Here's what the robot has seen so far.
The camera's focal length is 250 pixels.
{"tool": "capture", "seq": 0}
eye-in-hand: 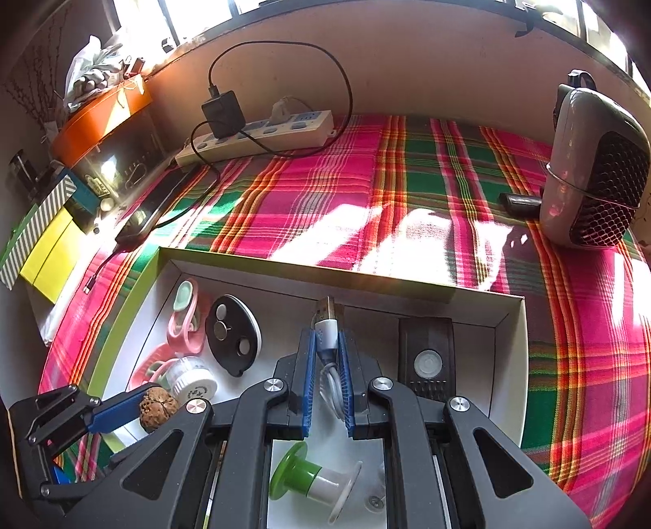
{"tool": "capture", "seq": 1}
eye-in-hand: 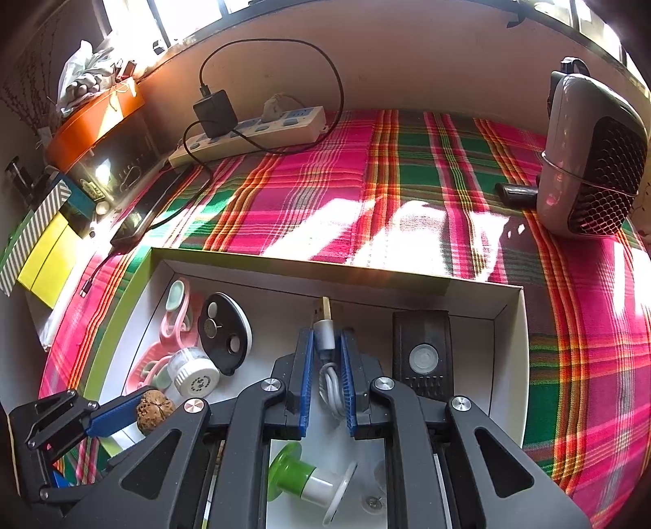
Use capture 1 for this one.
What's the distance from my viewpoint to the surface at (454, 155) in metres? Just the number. 0.217
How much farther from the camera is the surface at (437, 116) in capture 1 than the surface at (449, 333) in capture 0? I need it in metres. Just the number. 0.175
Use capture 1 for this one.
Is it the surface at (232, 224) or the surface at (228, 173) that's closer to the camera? surface at (232, 224)
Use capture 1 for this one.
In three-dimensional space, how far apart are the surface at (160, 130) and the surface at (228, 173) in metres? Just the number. 0.327
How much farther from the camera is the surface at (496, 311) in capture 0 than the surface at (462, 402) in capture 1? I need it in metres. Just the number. 0.042
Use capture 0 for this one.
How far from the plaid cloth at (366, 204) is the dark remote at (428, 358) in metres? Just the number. 0.139
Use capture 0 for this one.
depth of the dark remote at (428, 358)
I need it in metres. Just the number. 0.100
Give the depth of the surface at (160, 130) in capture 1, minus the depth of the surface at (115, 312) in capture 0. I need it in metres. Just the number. 0.203
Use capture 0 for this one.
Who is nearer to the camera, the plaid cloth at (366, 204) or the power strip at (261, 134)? plaid cloth
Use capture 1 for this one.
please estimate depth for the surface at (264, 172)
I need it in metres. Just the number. 0.250
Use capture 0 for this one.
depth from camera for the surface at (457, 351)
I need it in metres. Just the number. 0.118
